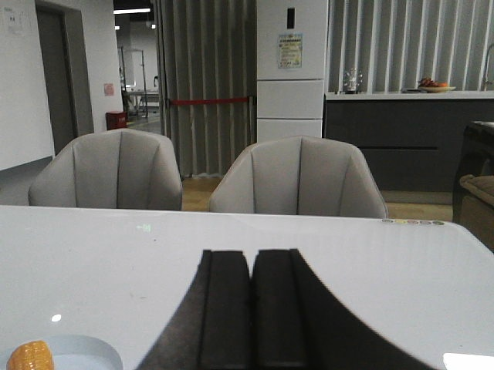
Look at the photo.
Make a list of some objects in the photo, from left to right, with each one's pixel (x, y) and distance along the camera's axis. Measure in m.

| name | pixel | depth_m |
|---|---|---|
| fruit plate | [69, 352] | 0.475 |
| gray upholstered chair | [123, 168] | 1.297 |
| gray upholstered chair | [293, 175] | 1.112 |

